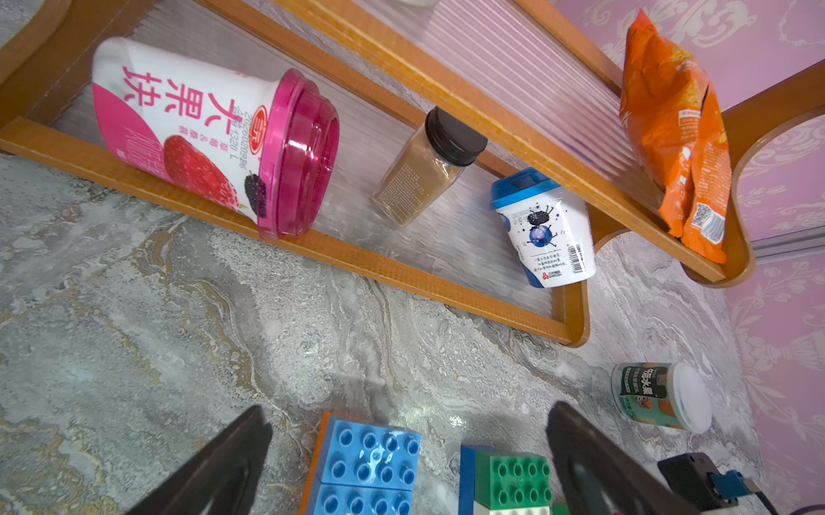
Relative to the gripper, the blue slab at (x=468, y=449) is on the right.
The lateral move that lines the hand up with the spice jar at (x=445, y=145) is 23 mm right.
The three-part move needed to put the fingertips on the orange snack bag at (x=666, y=88) is 172 mm right, 93 mm up and 157 mm forward.
The gripper-frame move from the fingertips to the blue block at (x=368, y=455) is 27 mm left, 105 mm down and 49 mm forward.
